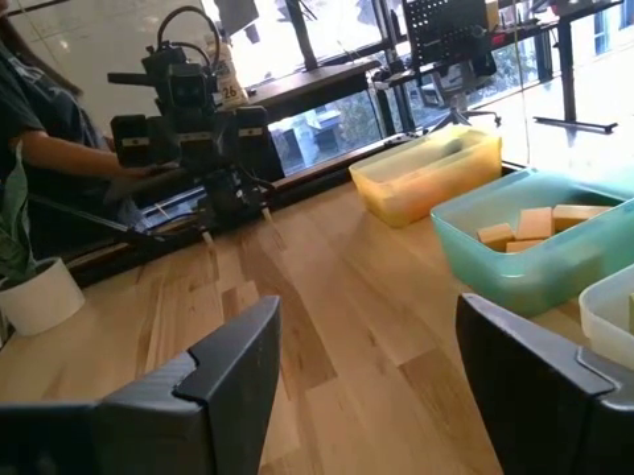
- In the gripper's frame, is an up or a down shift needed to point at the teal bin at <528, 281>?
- down
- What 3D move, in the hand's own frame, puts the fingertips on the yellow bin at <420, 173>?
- 10 centimetres right, 5 centimetres down, 43 centimetres forward
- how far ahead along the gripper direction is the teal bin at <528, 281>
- about 20 centimetres
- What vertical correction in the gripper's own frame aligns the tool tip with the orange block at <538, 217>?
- 7 centimetres down
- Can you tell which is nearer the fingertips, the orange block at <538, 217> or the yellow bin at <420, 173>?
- the orange block
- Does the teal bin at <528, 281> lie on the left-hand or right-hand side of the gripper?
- right
